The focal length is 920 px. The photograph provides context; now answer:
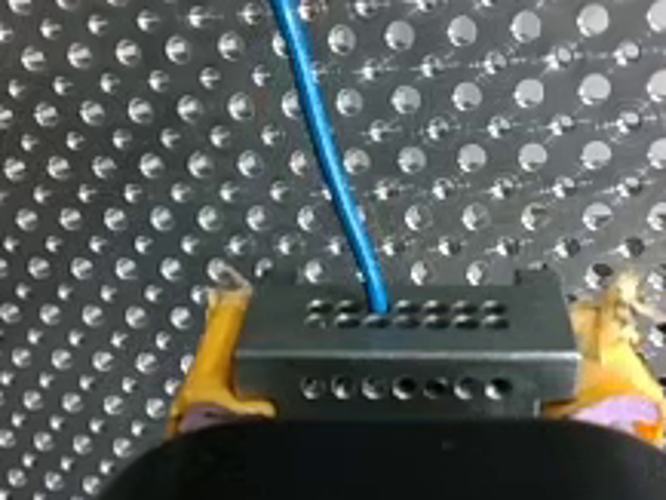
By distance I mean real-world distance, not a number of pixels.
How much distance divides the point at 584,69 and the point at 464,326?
0.606ft

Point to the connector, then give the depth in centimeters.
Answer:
(400, 342), 11.2 centimeters

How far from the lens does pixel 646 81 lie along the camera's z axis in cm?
27.2

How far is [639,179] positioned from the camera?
0.28 m

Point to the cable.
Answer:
(311, 105)

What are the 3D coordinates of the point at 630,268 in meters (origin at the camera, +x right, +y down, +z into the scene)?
(0.096, 0.006, 0.291)

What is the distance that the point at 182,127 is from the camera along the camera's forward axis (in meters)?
0.34

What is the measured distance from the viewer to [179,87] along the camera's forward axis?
33.3 centimetres

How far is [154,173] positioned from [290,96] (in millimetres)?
65

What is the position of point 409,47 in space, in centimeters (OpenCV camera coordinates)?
(2.5, -6.5, 29.7)

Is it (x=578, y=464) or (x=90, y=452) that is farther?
(x=90, y=452)

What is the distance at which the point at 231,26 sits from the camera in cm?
31.8

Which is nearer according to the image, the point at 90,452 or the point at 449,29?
the point at 449,29

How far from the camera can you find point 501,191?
0.30m

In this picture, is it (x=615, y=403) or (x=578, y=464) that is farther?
(x=615, y=403)

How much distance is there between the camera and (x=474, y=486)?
0.08 metres

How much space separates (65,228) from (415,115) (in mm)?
152

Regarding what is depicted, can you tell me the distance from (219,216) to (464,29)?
115 mm

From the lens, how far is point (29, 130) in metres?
0.36
